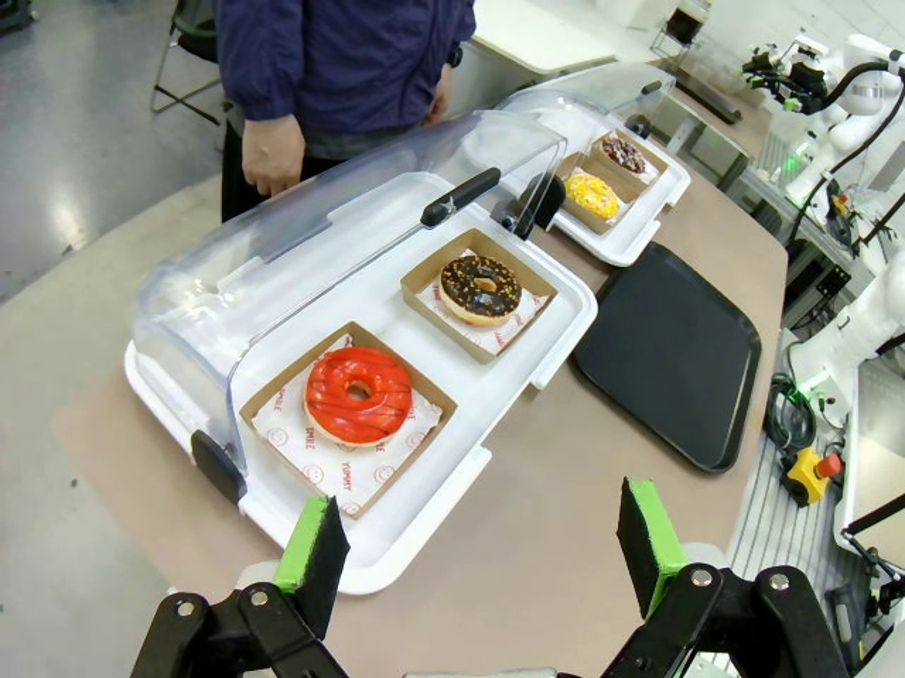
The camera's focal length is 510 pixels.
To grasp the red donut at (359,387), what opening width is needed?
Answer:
Roughly 9.1 cm.
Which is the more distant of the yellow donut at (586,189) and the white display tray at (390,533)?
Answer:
The yellow donut.
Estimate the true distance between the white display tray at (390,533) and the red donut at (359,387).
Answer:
Roughly 12.9 cm.
